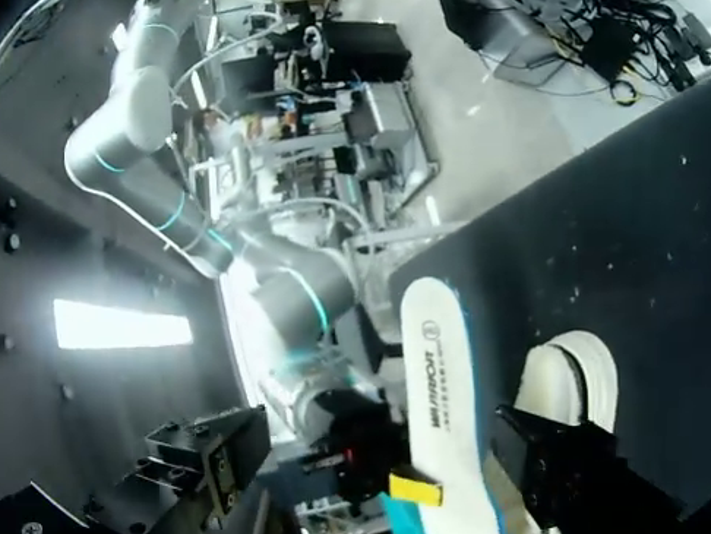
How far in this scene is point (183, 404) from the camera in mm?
3755

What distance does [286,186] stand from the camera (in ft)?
12.48

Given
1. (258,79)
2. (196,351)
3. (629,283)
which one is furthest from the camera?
(196,351)

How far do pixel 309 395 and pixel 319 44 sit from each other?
2.12 m

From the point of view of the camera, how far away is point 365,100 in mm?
1831

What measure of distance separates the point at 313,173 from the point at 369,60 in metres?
2.39

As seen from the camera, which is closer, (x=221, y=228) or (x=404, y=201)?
(x=221, y=228)

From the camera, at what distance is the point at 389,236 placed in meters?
1.44

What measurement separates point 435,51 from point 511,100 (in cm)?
72.9

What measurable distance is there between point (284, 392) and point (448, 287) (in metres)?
0.27

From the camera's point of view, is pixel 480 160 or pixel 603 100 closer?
pixel 603 100

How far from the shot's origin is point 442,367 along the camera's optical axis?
172 millimetres

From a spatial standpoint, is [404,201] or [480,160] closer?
[480,160]

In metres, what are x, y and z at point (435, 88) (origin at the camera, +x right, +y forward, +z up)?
(0.440, 1.568, 1.068)

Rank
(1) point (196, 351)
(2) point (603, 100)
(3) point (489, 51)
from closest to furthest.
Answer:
(2) point (603, 100)
(3) point (489, 51)
(1) point (196, 351)

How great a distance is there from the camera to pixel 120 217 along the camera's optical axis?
2645 mm

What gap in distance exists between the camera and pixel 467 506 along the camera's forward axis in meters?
0.14

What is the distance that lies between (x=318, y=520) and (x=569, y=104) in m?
4.96

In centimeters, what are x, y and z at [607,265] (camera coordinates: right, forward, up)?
(18.8, 17.6, 0.8)

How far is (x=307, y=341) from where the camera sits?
0.39m

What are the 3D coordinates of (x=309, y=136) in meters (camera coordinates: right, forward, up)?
(-0.329, 2.015, 0.912)

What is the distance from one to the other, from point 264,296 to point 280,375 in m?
0.10

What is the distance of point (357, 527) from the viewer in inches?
123.39
